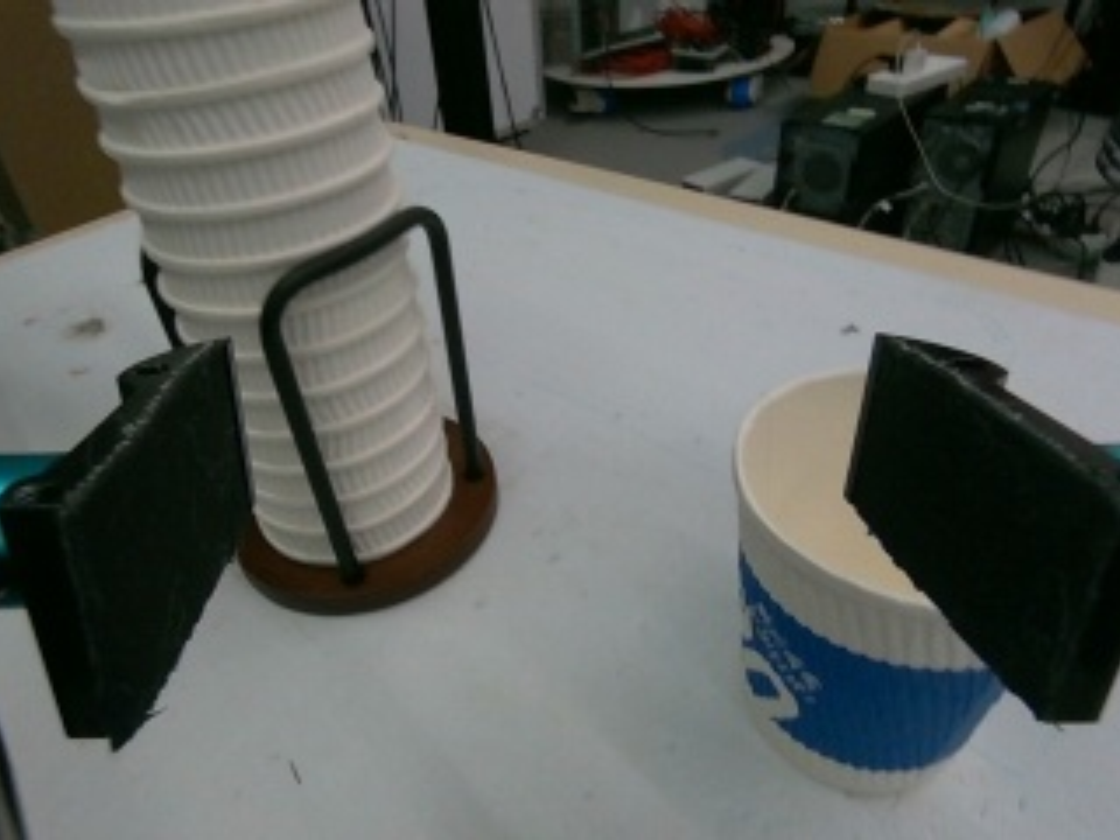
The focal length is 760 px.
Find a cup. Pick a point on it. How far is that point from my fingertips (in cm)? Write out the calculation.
Where the fingertips would meet: at (549, 463), depth ≈ 11.2 cm
Cup: at (831, 666), depth ≈ 16.7 cm
Ahead = object depth - fingertip depth = 16.7 - 11.2 = 5.5 cm
Right of the fingertips ≈ 6.7 cm
Down from the fingertips ≈ 4.8 cm
Straight-line distance = √(ahead² + right² + down²) = √(5.5² + 6.7² + 4.8²) = 9.9 cm
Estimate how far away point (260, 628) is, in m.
0.267
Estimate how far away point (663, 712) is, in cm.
22.4
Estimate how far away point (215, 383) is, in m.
0.092
